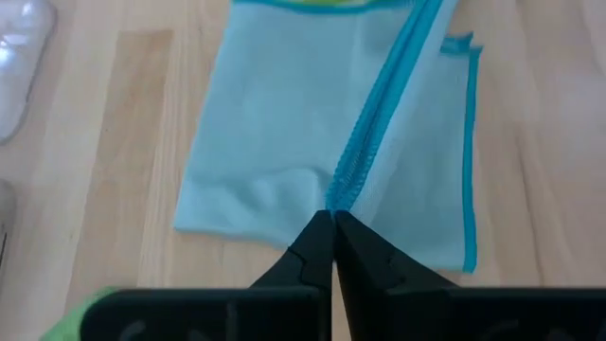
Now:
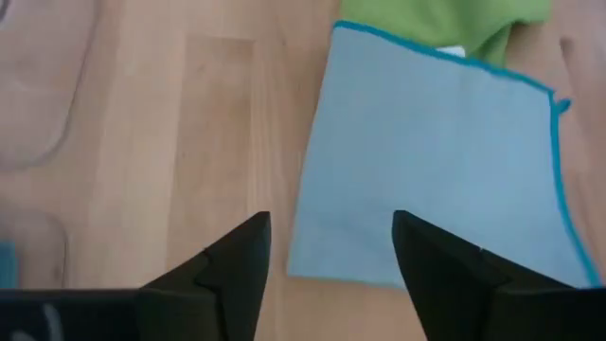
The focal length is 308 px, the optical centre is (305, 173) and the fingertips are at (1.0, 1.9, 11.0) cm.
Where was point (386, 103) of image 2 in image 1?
[282, 66]
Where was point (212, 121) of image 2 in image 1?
[132, 103]
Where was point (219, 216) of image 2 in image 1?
[128, 179]
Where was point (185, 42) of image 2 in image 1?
[116, 38]
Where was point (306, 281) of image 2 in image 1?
[191, 234]
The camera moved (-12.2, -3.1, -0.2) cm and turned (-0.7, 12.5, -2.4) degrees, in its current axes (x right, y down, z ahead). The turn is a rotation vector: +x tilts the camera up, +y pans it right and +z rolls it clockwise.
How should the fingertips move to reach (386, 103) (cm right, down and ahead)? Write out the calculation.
In image 1: (282, 66)
Lens distortion: small
Corrected for the turn = (282, 66) rotated by (0.7, -12.5, 2.4) degrees = (217, 55)
Parallax in x = 217 − 386 = -169 px
Pixels from centre = 217 − 305 = -88 px
Depth = (focal length × move right − pixels from centre × move ahead) / parallax = (308 × (-12.2) − (-88) × (-0.2)) / (-169) = (-3757.6 − 17.6) / (-169) = -3775.2 / (-169) = 22.3 cm
Right of the camera = (x − centre x) × depth / focal length = (386 − 305) × 22.3 / 308 = 5.9 cm
Down from the camera = (y − centre y) × depth / focal length = (103 − 173) × 22.3 / 308 = -5.1 cm
From the fingertips = (right, down, depth) − fingertips = (5.9, -5.1, 22.3) − (1.0, 1.9, 11.0) = (4.9, -7.0, 11.3) cm
Between the fingers? no
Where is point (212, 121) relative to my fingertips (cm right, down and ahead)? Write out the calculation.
In image 1: (132, 103)
Lens distortion: small
Corrected for the turn = (132, 103) rotated by (0.7, -12.5, 2.4) degrees = (33, 77)
Parallax in x = 33 − 212 = -179 px
Pixels from centre = 33 − 305 = -272 px
Depth = (focal length × move right − pixels from centre × move ahead) / parallax = (308 × (-12.2) − (-272) × (-0.2)) / (-179) = (-3757.6 − 54.4) / (-179) = -3812 / (-179) = 21.3 cm
Right of the camera = (x − centre x) × depth / focal length = (212 − 305) × 21.3 / 308 = -6.4 cm
Down from the camera = (y − centre y) × depth / focal length = (121 − 173) × 21.3 / 308 = -3.6 cm
From the fingertips = (right, down, depth) − fingertips = (-6.4, -3.6, 21.3) − (1.0, 1.9, 11.0) = (-7.4, -5.5, 10.3) cm
Between the fingers? no
